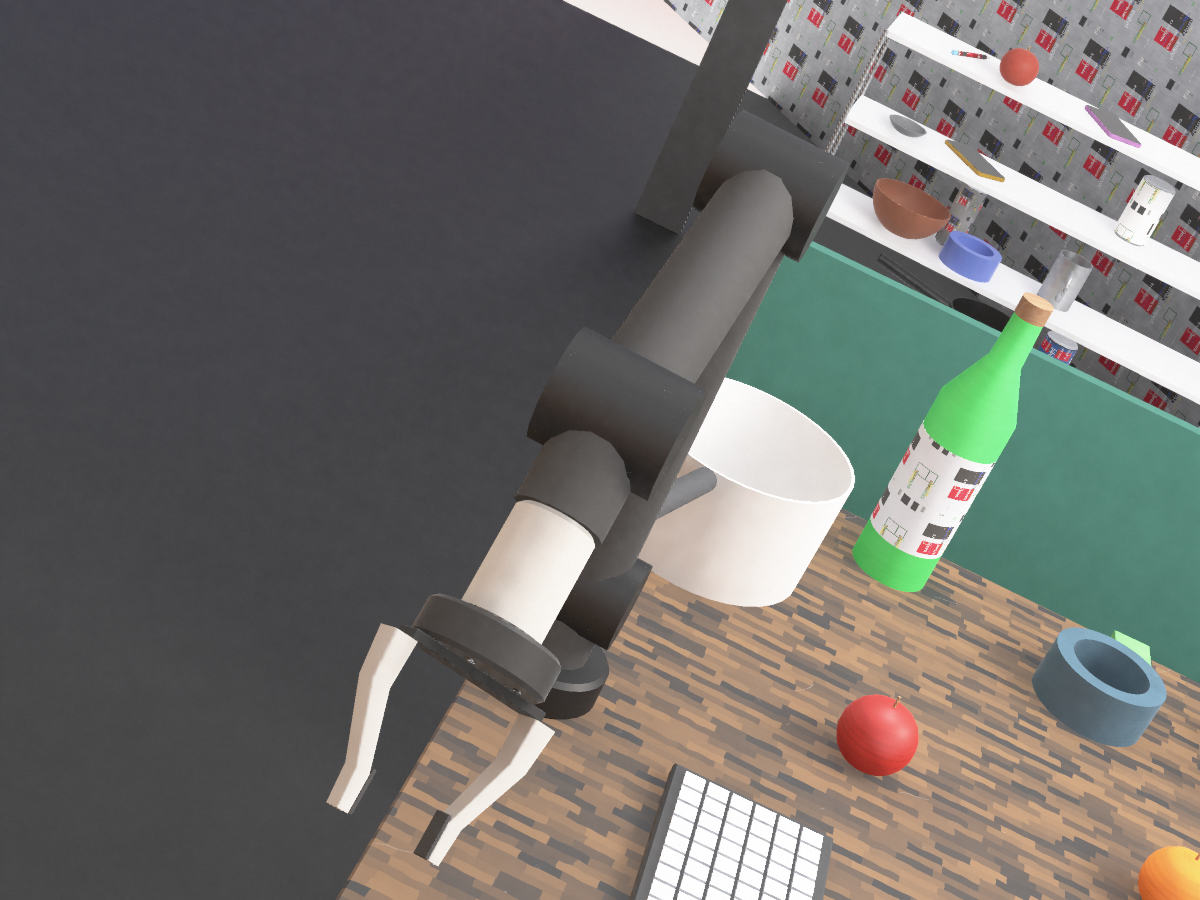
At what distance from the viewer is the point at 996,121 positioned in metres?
5.393

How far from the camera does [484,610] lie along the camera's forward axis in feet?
3.383

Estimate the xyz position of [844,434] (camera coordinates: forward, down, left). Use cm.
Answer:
(230.0, -1.8, -28.6)

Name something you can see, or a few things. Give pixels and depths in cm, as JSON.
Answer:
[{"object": "pot", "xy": [740, 521], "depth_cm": 165.6}]

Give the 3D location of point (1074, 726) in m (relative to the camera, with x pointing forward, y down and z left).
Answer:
(1.752, 0.247, -0.423)

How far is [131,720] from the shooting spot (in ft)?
8.558

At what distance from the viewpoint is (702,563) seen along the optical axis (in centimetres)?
168.0

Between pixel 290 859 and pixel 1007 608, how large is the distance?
3.474ft

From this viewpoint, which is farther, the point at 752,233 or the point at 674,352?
the point at 752,233

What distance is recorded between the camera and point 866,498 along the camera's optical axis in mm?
2325

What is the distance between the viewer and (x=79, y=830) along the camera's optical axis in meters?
2.404

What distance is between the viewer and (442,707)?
2899mm

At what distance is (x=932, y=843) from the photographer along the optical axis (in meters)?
1.518

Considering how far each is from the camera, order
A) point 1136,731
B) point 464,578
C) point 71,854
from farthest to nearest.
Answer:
point 464,578
point 71,854
point 1136,731

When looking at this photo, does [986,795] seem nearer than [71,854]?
Yes

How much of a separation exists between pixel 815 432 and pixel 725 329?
0.652 metres

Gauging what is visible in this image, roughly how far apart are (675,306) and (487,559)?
0.189 metres

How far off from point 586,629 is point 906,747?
0.291 meters
